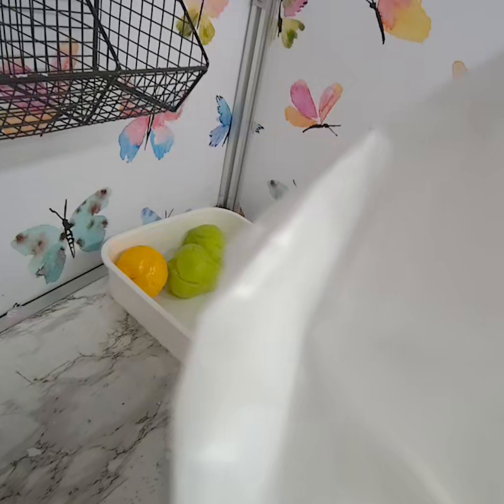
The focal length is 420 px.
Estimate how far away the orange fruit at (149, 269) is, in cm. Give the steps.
Real span ≈ 6.4 cm
Edge pixels: (127, 249), (165, 284)
Apparent span = √((165 - 127)² + (284 - 249)²) = 52 px
Depth = focal length × real span / apparent span = 420 × 6.4 / 52 = 51.7 cm
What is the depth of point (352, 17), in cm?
68.3
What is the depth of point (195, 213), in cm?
67.7
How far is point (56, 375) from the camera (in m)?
0.464
